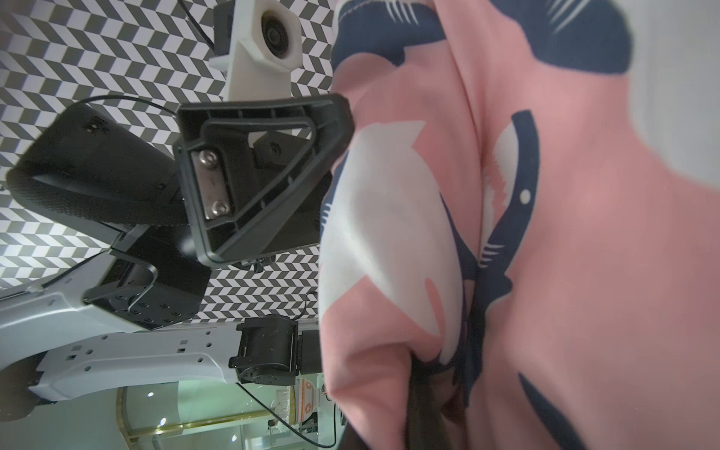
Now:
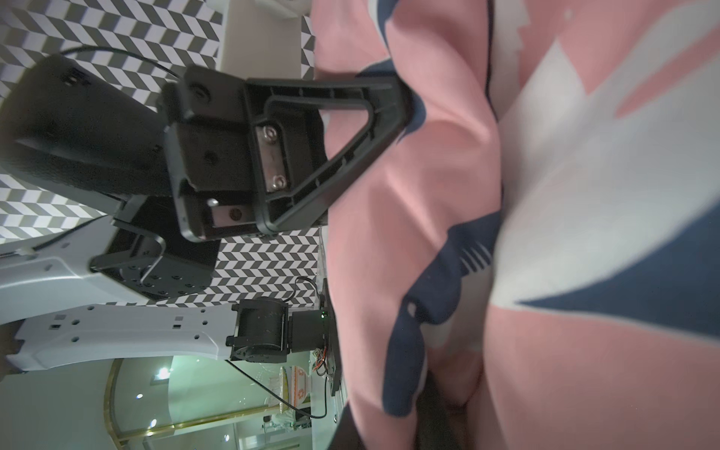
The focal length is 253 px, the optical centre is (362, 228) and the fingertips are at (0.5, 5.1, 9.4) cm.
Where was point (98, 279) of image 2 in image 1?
[92, 311]
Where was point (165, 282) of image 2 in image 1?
[153, 310]
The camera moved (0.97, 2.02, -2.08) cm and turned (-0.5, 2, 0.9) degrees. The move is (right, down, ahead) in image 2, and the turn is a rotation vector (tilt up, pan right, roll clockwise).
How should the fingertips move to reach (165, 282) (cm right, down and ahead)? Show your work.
Match in image 1: (153, 310)
Lens distortion: small
Without the rotation = (153, 310) rotated by (0.5, -2, -0.9) degrees = (140, 313)
Parallax in y = 313 - 282 = 31 px
Pixels from centre = 313 - 228 = 85 px
Depth = (focal length * move down - pixels from centre * move ahead) / parallax = (253 * 2.02 - 85 * (-2.08)) / 31 = (511.06 - (-176.8)) / 31 = 687.86 / 31 = 22.2 cm
Right of the camera ~ -17.4 cm
Down from the camera ~ 4.5 cm
Offset = (right, down, depth) - fingertips = (-17.4, 4.5, 22.2) - (0.5, 5.1, 9.4) = (-17.9, -0.6, 12.8) cm
Would the fingertips close on that exact spot? no
